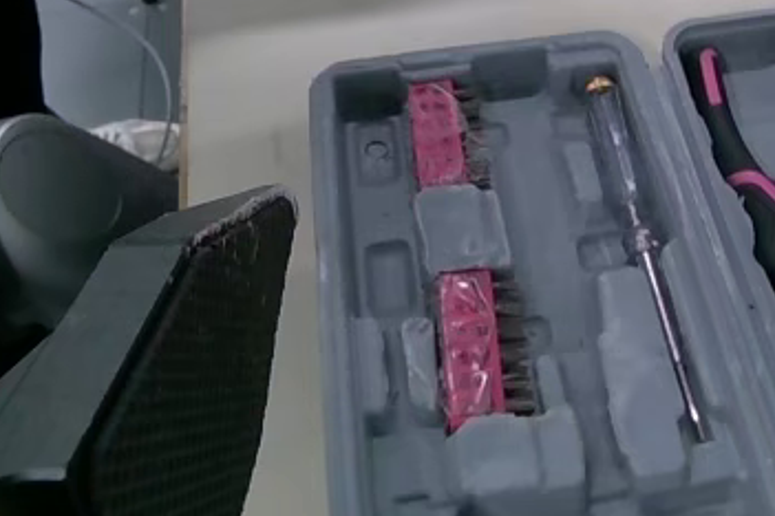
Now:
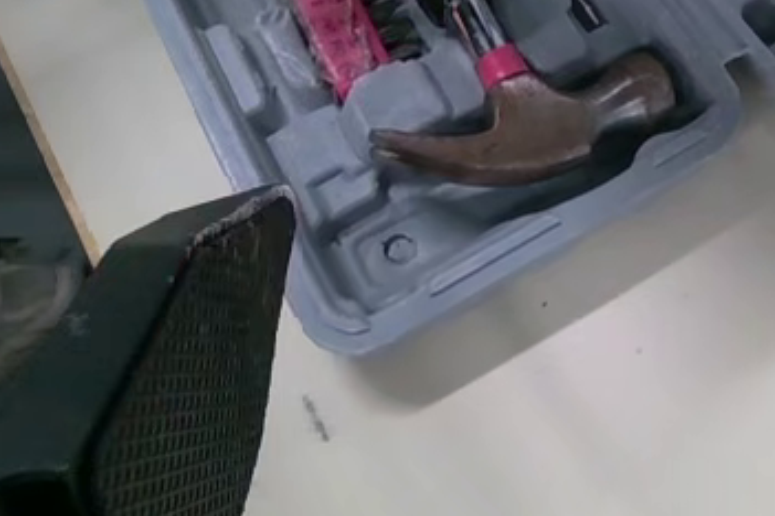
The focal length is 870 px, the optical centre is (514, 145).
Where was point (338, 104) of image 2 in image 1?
[446, 433]
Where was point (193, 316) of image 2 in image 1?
on the gripper
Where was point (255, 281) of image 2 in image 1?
on the gripper
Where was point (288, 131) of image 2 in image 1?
[394, 439]
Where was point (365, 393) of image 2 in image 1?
out of view
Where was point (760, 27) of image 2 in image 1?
out of view
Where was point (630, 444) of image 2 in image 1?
out of view
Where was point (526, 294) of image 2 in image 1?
out of view
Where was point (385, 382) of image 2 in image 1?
out of view
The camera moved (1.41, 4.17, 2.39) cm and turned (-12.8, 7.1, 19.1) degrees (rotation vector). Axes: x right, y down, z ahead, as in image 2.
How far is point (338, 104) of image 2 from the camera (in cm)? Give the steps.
Same point in image 1: (446, 433)
Lens distortion: small
With the camera's turn undone = (446, 433) rotated by (12.8, -7.1, -19.1) degrees = (407, 258)
Disparity in y = 258 - 104 = 154 px
Pixels from centre = 258 - 145 = 113 px
Depth = (focal length * move down - pixels from centre * move ahead) / disparity = (870 * 4.17 - 113 * 2.39) / 154 = (3627.9 - 270.07) / 154 = 3357.83 / 154 = 21.8 cm
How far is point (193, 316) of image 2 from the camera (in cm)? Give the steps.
Same point in image 1: it moves with the camera, so can't triangulate
Estimated depth ~ 7.0 cm
